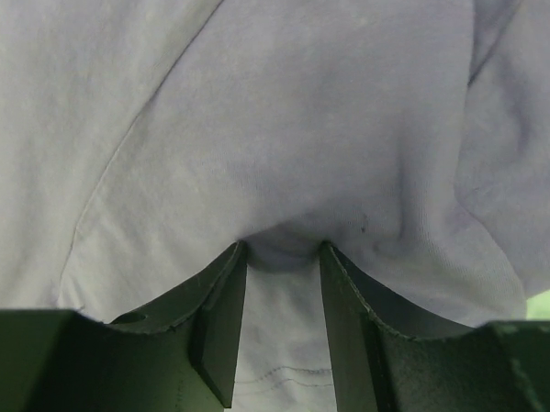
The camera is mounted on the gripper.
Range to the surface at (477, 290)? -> 13.2 cm
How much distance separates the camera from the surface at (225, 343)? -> 10.0 cm
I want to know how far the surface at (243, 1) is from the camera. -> 12.1 cm
